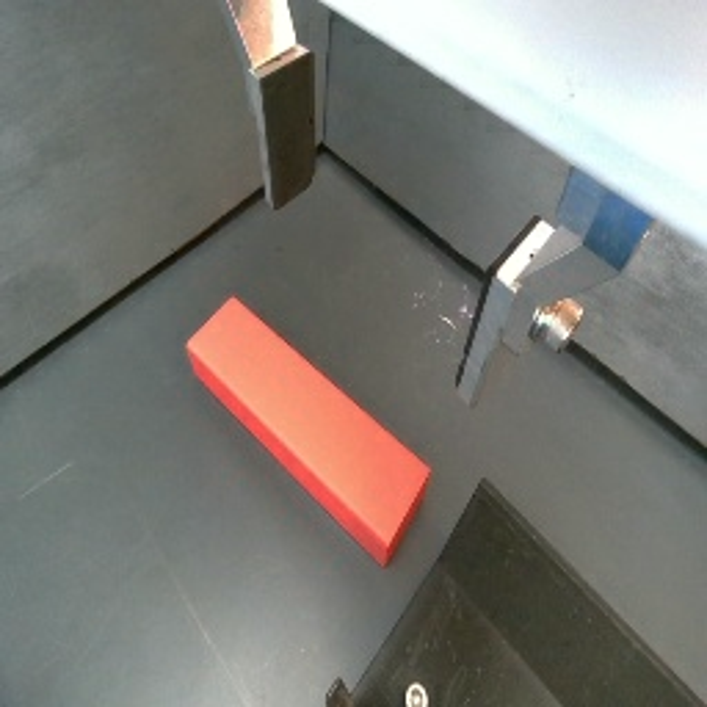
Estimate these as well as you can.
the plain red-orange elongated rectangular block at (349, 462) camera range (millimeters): 227
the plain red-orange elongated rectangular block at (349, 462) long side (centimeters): 15.1
